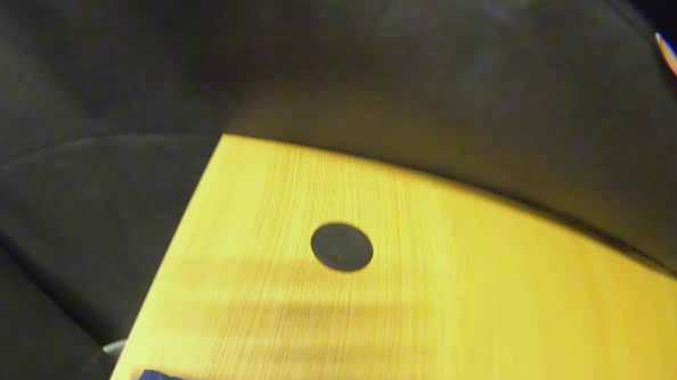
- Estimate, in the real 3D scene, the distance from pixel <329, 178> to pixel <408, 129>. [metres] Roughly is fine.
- 0.09 metres.
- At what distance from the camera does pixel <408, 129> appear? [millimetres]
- 327 millimetres.
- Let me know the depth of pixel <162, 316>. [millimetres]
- 201 millimetres.
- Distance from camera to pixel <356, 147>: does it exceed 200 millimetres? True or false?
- True.
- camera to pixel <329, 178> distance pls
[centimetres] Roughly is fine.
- 35 centimetres.
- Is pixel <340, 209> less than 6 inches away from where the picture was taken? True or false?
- False.
